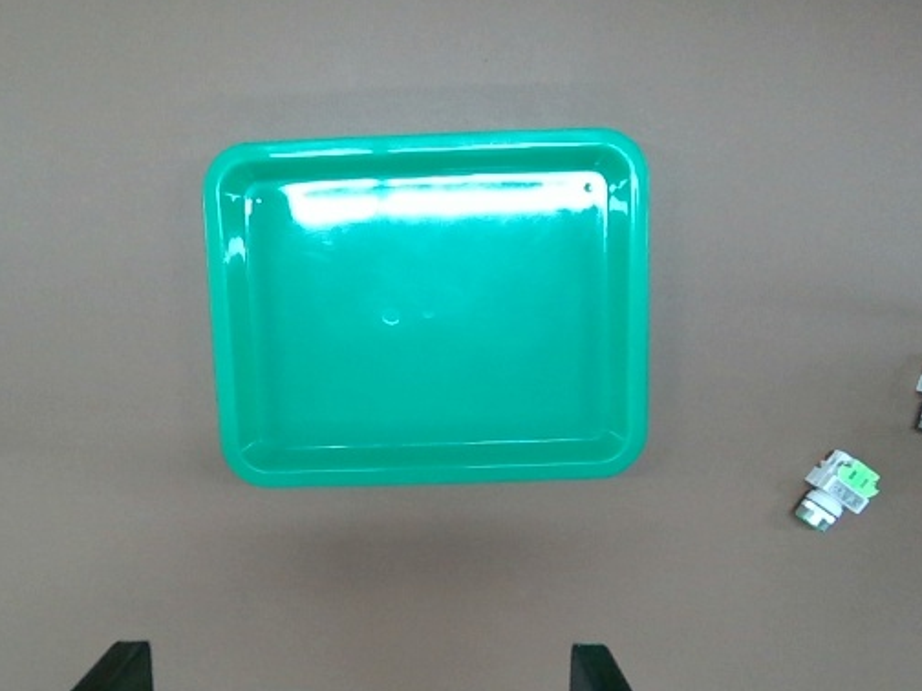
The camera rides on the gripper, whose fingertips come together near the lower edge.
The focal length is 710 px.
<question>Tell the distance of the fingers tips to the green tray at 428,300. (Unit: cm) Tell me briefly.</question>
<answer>approx 42.5 cm</answer>
